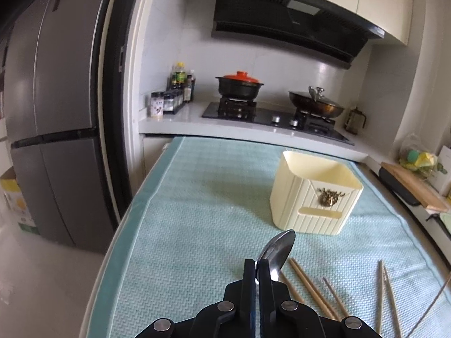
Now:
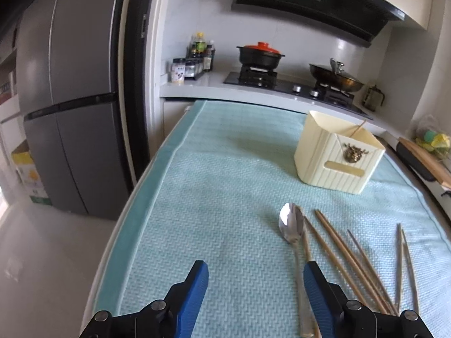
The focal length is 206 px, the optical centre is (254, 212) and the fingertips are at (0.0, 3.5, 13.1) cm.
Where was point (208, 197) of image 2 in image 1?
[181, 252]
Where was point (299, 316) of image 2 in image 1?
out of view
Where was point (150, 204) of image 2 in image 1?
[126, 260]
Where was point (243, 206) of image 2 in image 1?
[216, 261]
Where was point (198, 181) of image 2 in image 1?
[172, 234]
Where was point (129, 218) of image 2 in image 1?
[107, 273]
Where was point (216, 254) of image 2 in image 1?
[190, 313]
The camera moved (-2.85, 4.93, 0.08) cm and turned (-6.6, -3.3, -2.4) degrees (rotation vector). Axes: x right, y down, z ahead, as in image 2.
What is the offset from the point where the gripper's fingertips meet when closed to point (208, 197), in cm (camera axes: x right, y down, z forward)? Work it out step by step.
Same point in image 1: (181, 252)
Lens distortion: too large to triangulate
Depth ≈ 33.6 cm
Right of the camera ≈ -7.7 cm
Down from the camera ≈ -2.5 cm
Offset = (right, down, depth) - fingertips = (-7.7, -2.5, 33.6) - (0.0, 3.5, 13.1) = (-7.7, -6.0, 20.5) cm
Between the fingers? no
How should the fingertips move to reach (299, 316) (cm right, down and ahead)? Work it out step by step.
Same point in image 1: out of view, so can't triangulate
Depth ≈ 22.1 cm
Right of the camera ≈ 5.4 cm
Down from the camera ≈ 12.5 cm
Offset = (right, down, depth) - fingertips = (5.4, 12.5, 22.1) - (0.0, 3.5, 13.1) = (5.4, 9.0, 9.0) cm
Between the fingers? no
